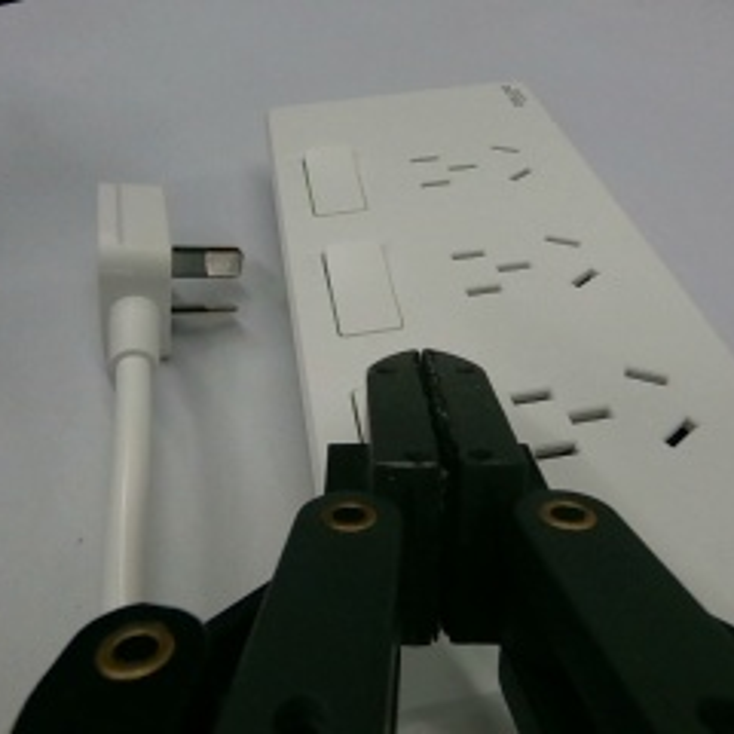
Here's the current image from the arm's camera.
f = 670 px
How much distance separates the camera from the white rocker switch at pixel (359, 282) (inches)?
About 5.8 in.

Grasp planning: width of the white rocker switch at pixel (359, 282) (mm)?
About 13 mm.

